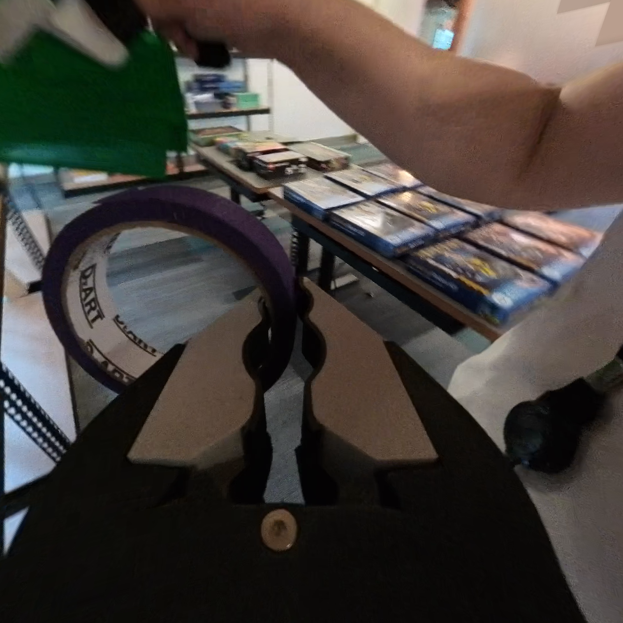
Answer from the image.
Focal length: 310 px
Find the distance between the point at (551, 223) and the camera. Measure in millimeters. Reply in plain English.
Maybe 1276 mm.
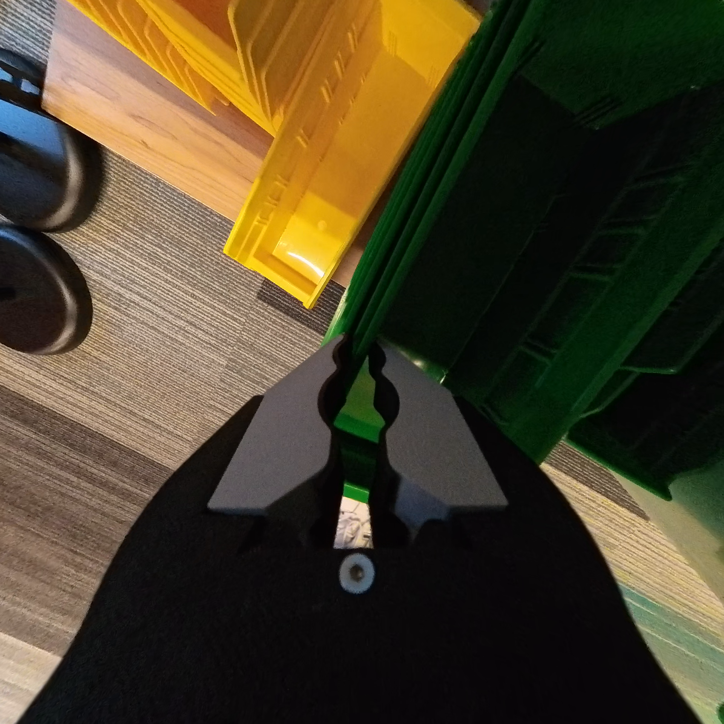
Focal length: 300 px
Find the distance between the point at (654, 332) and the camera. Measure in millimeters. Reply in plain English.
Maybe 217 mm.
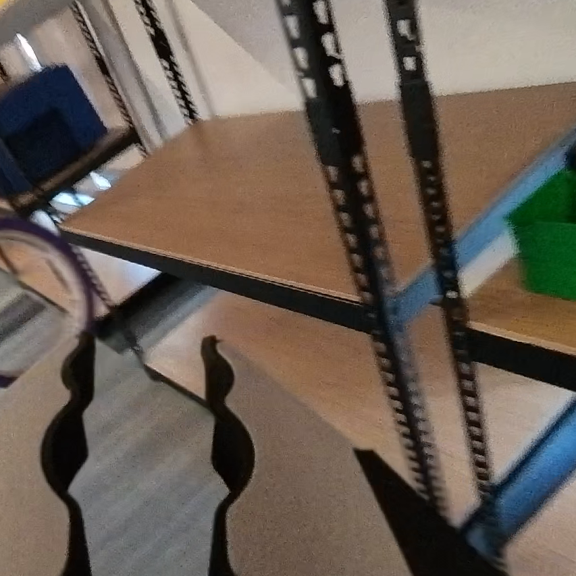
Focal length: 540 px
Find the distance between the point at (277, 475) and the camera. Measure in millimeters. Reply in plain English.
Maybe 86 mm.
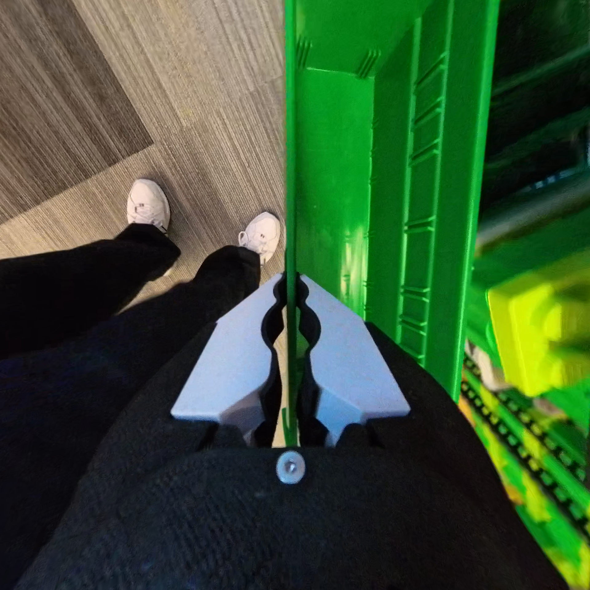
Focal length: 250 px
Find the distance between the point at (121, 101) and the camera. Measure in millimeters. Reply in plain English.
Maybe 662 mm.
